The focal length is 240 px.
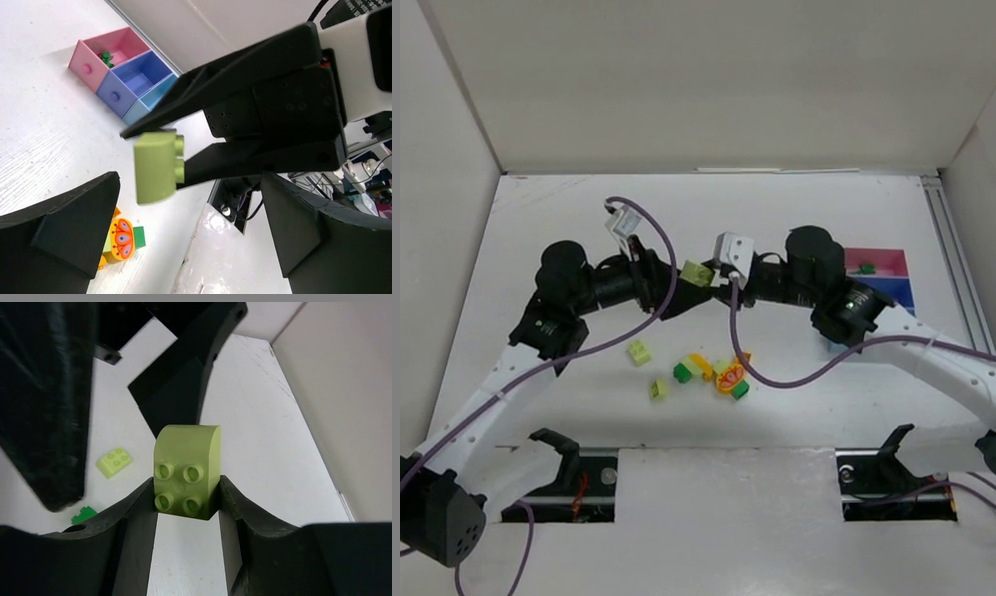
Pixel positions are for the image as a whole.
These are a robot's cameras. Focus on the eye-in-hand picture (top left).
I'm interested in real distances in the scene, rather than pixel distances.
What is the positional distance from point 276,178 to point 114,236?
31.0 centimetres

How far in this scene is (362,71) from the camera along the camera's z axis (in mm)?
136

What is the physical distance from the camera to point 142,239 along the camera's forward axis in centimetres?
38.9

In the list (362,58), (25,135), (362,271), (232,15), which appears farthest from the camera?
(232,15)

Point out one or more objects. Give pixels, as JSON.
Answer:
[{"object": "green lego", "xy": [107, 59]}]

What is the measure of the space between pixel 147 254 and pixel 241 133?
0.320 meters

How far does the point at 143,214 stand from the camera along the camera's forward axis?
44.2 cm

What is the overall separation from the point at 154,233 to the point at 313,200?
392 millimetres

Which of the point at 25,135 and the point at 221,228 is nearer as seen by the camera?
the point at 25,135

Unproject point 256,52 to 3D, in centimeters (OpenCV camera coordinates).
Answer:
(3.3, -5.4, 13.3)

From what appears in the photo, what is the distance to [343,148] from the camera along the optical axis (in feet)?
0.479

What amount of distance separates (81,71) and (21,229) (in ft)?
1.588

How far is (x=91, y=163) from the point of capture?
423 mm

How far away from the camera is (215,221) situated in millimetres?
547

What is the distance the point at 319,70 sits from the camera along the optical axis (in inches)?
5.33

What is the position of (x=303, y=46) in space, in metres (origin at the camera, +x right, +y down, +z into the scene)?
(0.055, -0.054, 0.125)

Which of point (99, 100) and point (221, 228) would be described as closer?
point (99, 100)

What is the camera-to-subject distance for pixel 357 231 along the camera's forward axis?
60 millimetres
